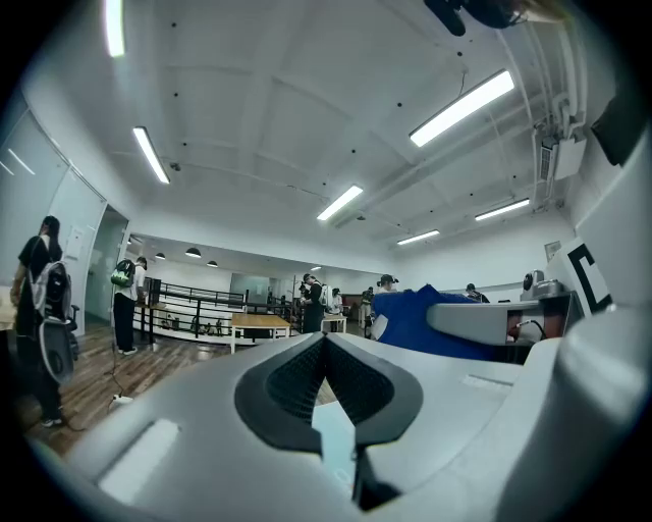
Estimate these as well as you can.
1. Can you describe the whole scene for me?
A wide, fisheye view shows a large white room with a wood-look floor, long ceiling lights and several people standing around, some wearing backpacks. A dark gripper with ridged inner surfaces and its pale housing fill the foreground. Further back there are tables, dark railings and, to the right, a bright blue object beside a grey-white surface.
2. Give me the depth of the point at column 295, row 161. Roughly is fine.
262 centimeters
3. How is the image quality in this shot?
It is brightly lit by ceiling lights but rather soft, with strong fisheye distortion and dark corners.
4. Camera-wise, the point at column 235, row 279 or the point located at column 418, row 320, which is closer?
the point located at column 418, row 320
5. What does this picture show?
It shows a gripper's view of a bright indoor workspace where several people are standing among tables and equipment.
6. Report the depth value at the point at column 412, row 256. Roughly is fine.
527 centimeters
